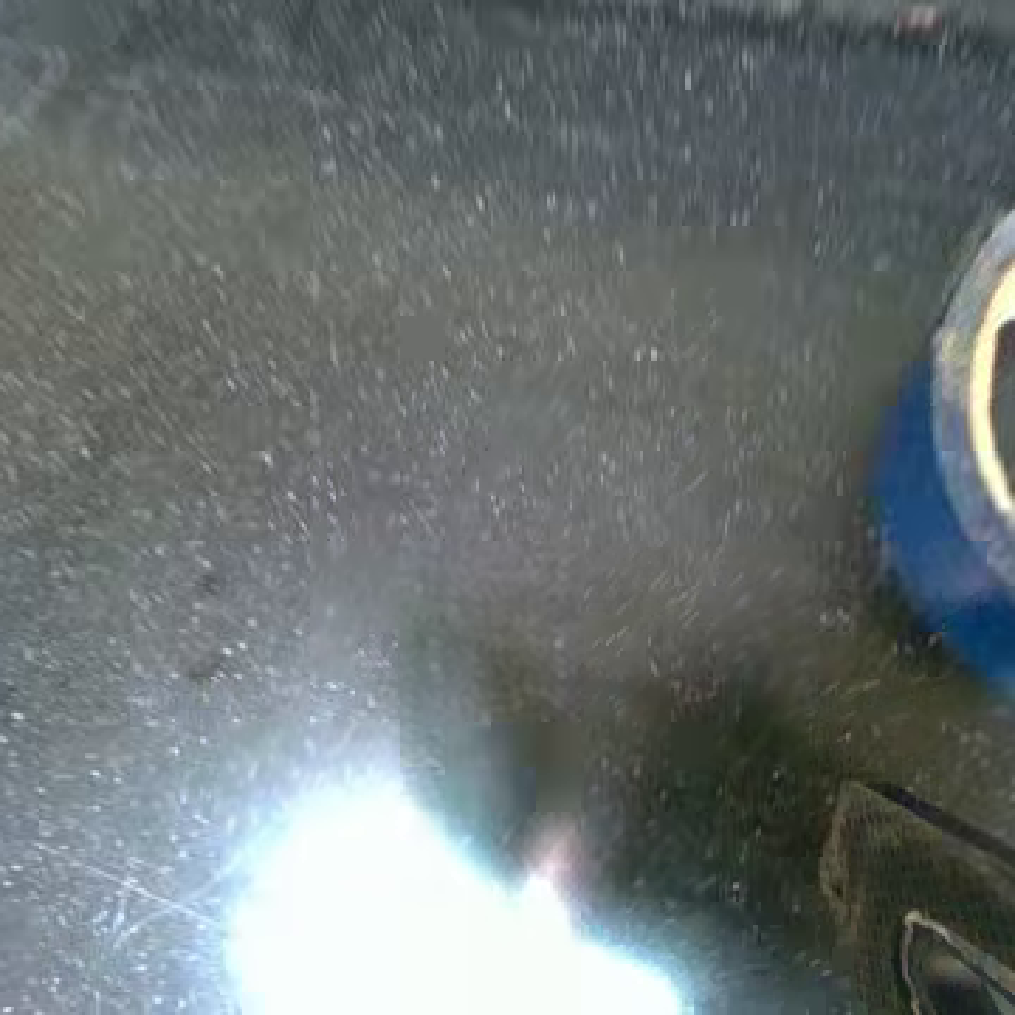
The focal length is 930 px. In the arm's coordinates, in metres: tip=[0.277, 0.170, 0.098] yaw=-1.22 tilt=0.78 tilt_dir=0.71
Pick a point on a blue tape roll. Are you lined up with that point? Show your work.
Blue tape roll: at (951, 537)
Where the gripper would land if lowered vertically: (544, 770)
Gap right in the picture ~ 0.066 m
Gap up in the picture ~ 0.035 m
Picture right, in the arm's axes = (cos(yaw), sin(yaw)) = (cos(-1.22), sin(-1.22)) = (0.344, -0.939)
Picture up, in the arm's axes = (-sin(yaw), cos(yaw)) = (0.939, 0.344)
Move = gap right * picture right + gap up * picture up = 0.066 * (0.344, -0.939) + 0.035 * (0.939, 0.344) = (0.056, -0.050) m
New position = tip + move = (0.277, 0.170) + (0.056, -0.050) = (0.333, 0.120) m
Distance to move = sqrt(0.056**2 + (-0.050)**2) = 0.075 m
Lined up (within 0.02 m)? 0.075 >= 0.02, so no
